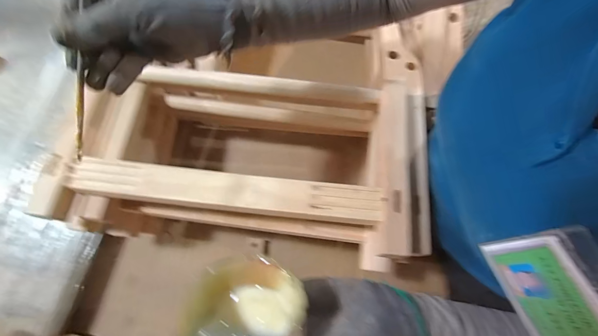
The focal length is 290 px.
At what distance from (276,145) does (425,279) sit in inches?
15.05

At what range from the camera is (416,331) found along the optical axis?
0.694ft

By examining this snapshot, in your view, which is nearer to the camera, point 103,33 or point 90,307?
point 103,33

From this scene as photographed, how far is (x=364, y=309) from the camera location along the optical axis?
0.682 ft

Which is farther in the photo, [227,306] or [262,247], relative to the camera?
[262,247]

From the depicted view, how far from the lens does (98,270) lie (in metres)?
0.539

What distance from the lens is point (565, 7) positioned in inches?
6.86

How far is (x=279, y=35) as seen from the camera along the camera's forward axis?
299 millimetres

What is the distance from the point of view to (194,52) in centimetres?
26.9

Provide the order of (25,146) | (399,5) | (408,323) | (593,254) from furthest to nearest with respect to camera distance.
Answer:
(25,146) > (399,5) > (408,323) > (593,254)

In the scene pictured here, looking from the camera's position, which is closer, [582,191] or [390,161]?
[582,191]

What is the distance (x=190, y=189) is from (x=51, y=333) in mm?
351

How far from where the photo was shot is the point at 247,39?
28.2 centimetres

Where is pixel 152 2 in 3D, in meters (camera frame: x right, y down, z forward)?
(-0.115, -0.129, 0.230)

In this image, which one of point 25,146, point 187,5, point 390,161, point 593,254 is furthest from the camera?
point 25,146

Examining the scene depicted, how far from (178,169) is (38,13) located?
1.889ft

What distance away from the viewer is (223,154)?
610 mm

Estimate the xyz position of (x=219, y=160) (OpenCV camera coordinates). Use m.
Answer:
(-0.164, -0.016, 0.605)

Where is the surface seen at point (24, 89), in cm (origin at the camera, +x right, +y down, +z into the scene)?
(-53.6, -15.2, 57.4)

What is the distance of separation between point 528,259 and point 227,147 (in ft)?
1.723

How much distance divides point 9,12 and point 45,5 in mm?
79

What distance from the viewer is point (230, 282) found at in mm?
219

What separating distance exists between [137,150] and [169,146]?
0.062 m
